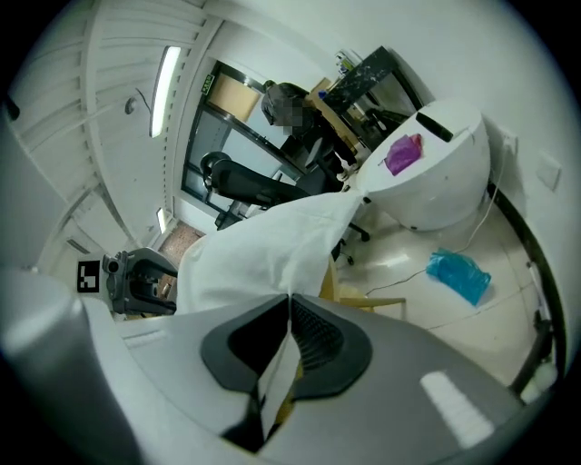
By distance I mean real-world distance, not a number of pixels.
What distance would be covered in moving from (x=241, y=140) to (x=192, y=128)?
1175mm

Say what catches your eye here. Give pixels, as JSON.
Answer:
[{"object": "cloth", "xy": [262, 245]}]

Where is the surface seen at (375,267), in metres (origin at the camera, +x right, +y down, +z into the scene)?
(0.557, 0.269, 0.802)

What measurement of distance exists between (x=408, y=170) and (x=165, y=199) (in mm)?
5260

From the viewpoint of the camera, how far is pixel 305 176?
1137 mm

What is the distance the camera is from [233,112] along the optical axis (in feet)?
6.45

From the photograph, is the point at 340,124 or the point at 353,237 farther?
the point at 340,124

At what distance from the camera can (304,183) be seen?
1055 mm

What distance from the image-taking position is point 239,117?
2048 mm

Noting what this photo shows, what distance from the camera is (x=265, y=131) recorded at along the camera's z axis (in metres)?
2.22

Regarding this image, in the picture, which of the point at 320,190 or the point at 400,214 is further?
the point at 320,190

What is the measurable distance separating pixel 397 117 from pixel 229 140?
282.8 centimetres

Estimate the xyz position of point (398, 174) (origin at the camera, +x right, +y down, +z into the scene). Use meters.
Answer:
(0.427, -0.207, 0.446)

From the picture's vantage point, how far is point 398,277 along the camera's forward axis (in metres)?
0.64

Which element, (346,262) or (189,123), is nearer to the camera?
(346,262)

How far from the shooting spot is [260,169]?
284.6cm

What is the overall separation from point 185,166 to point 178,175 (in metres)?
0.33

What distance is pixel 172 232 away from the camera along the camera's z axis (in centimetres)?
396.7
